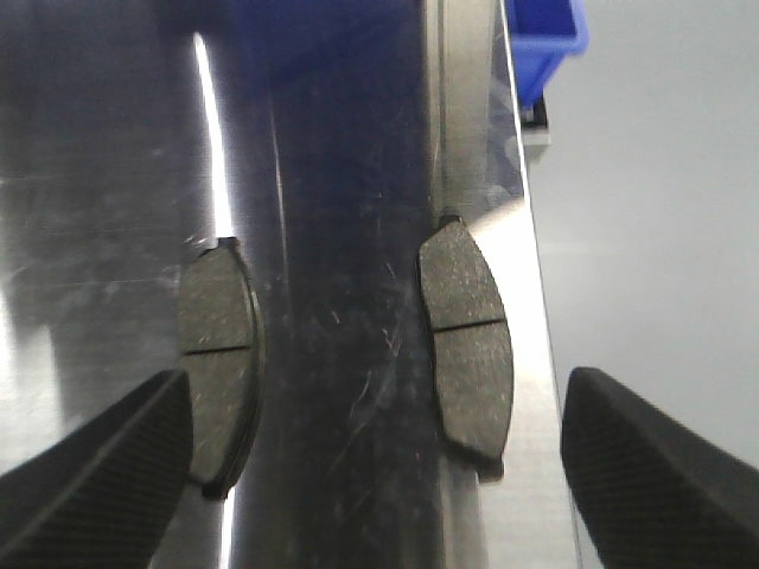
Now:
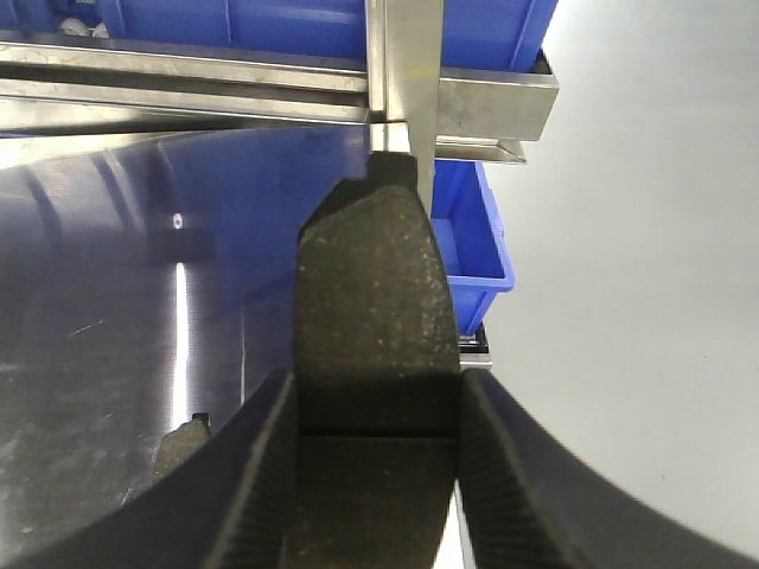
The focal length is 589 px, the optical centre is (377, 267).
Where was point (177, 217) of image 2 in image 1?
out of view
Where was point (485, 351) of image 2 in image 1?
[544, 127]
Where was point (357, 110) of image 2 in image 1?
out of view
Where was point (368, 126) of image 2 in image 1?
out of view
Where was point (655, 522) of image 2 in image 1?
on the gripper
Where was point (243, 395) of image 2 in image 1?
[283, 213]
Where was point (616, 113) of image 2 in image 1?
out of view
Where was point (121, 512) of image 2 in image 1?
on the gripper
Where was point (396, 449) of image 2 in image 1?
moved
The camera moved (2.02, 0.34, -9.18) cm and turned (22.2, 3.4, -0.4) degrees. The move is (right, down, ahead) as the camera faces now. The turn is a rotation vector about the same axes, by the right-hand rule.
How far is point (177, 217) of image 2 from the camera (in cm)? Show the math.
Same point in image 1: out of view, so can't triangulate
Depth by eye ~ 47.0 cm
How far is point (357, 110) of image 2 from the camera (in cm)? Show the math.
Same point in image 1: out of view, so can't triangulate
Depth by eye ~ 57.5 cm
